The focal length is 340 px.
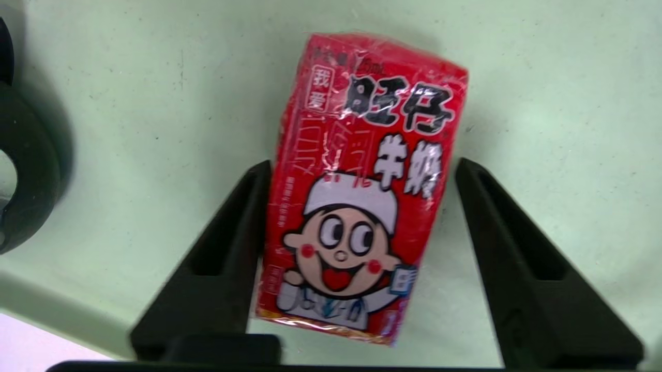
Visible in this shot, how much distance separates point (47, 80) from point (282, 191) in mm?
101

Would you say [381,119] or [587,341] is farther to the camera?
[381,119]

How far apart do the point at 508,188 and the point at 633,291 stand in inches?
2.41

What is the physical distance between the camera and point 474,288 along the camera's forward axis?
12.5 centimetres

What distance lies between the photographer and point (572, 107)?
0.342 ft

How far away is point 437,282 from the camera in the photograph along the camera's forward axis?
4.95 inches

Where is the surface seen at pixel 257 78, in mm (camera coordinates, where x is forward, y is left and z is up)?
(111, 25, 37)

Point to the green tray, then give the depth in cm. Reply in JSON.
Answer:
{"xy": [129, 129], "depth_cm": 12.1}

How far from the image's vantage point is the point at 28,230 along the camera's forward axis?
117mm

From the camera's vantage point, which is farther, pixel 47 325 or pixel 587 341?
pixel 47 325

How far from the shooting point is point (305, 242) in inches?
3.68

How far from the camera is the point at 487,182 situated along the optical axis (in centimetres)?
9.7

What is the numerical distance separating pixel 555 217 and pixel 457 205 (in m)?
0.033

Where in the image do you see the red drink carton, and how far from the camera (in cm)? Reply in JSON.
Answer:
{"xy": [357, 206], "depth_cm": 9.1}

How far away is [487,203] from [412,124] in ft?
0.098

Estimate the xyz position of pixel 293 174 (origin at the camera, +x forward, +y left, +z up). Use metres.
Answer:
(0.089, 0.011, 0.004)

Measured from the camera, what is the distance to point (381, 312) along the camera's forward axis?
3.85 inches

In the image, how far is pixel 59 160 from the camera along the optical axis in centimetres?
12.7

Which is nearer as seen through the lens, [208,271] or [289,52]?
[208,271]
